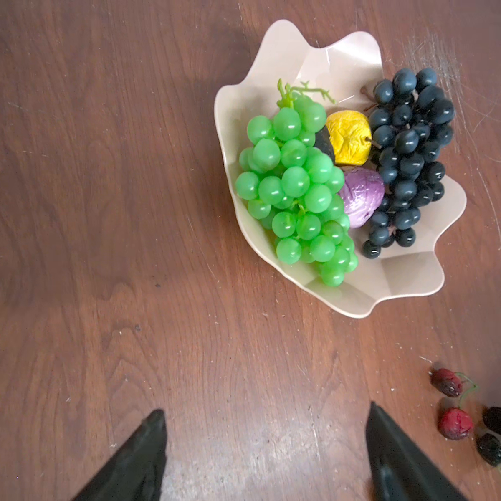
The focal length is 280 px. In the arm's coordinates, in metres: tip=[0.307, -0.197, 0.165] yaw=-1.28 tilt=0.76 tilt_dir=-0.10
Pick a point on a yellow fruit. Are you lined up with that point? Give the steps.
Yellow fruit: at (348, 124)
Spot straight below the gripper: (202, 367)
Offset right in the image ~ 0.118 m
Offset up in the image ~ 0.202 m
Image right, in the arm's axes = (cos(yaw), sin(yaw)) = (cos(-1.28), sin(-1.28)) = (0.287, -0.958)
Image up, in the arm's axes = (-sin(yaw), cos(yaw)) = (0.958, 0.287)
Move = offset right * image right + offset up * image up = 0.118 * (0.287, -0.958) + 0.202 * (0.958, 0.287) = (0.227, -0.055) m
Goal = tip + move = (0.307, -0.197) + (0.227, -0.055) = (0.534, -0.252) m
Distance to move = sqrt(0.227**2 + (-0.055)**2) = 0.234 m
Lined up (within 0.02 m)? 0.234 >= 0.02, so no
